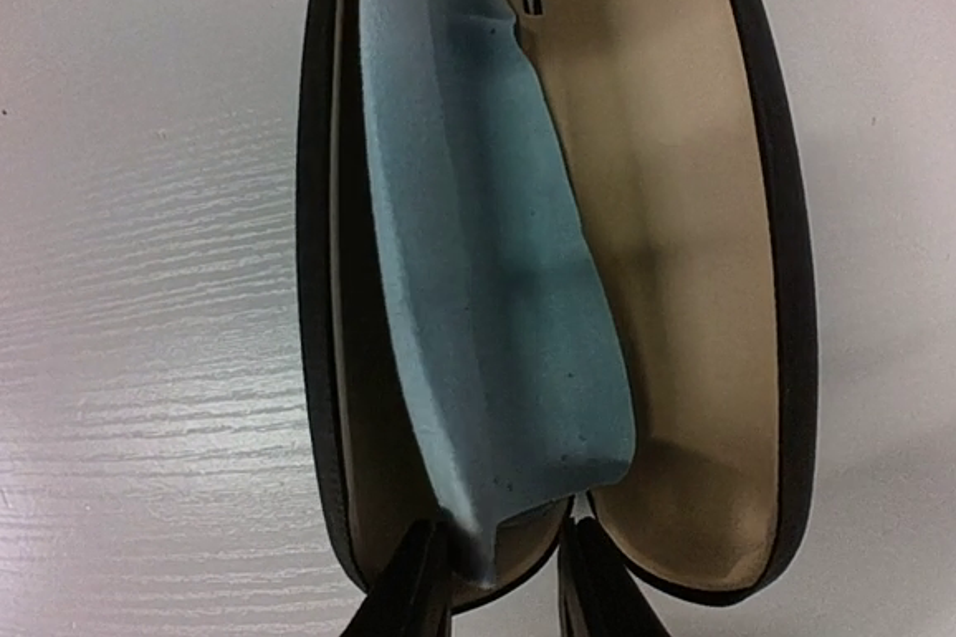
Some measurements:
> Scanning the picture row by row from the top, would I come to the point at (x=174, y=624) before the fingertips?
No.
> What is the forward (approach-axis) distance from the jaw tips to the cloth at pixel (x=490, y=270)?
Something like 39 mm.
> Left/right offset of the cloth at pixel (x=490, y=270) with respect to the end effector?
It's 3 mm left.
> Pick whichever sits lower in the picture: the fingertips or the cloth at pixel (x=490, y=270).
In the picture, the fingertips appear lower than the cloth at pixel (x=490, y=270).
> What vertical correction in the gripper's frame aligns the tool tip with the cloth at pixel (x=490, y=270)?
Go 35 mm up.
